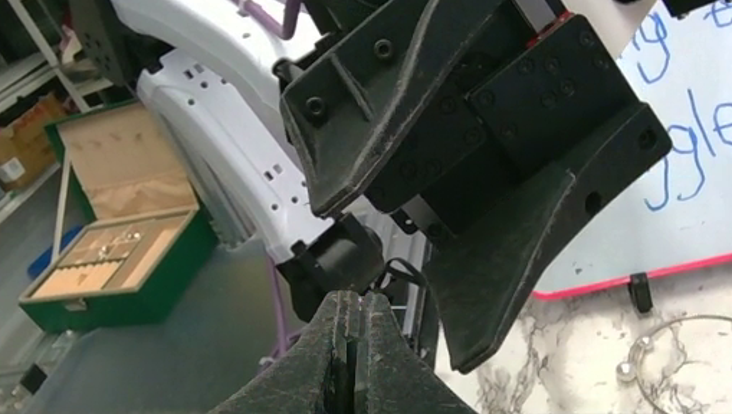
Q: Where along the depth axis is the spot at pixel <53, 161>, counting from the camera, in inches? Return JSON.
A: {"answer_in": 94.9}
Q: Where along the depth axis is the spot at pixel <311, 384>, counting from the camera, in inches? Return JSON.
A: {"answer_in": 3.5}
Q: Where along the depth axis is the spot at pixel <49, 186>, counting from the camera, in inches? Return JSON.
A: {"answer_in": 101.2}
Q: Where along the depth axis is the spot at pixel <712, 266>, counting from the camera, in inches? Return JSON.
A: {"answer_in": 21.3}
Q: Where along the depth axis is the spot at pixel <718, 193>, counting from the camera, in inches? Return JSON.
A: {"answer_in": 20.2}
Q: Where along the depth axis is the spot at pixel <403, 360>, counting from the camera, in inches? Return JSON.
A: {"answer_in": 3.9}
